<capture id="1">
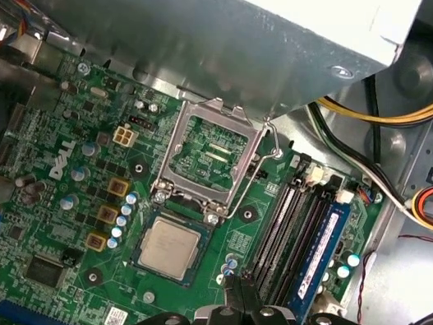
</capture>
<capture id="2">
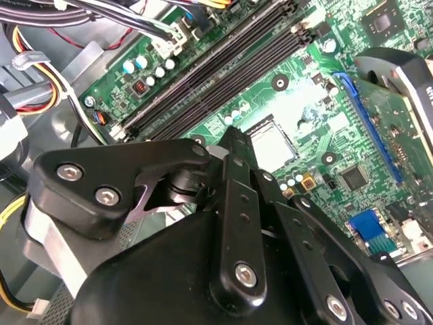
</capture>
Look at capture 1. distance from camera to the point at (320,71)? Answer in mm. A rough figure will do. 86 millimetres.
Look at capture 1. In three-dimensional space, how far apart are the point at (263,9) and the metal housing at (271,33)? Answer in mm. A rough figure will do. 11 millimetres.
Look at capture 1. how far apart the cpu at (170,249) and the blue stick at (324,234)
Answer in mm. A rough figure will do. 95 millimetres.
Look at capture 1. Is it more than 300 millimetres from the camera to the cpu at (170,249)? Nope.
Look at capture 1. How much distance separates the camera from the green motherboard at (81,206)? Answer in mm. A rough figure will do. 207 millimetres.
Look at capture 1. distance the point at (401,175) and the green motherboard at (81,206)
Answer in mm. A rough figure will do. 217 millimetres.
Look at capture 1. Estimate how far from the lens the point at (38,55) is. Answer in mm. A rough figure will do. 178 millimetres.
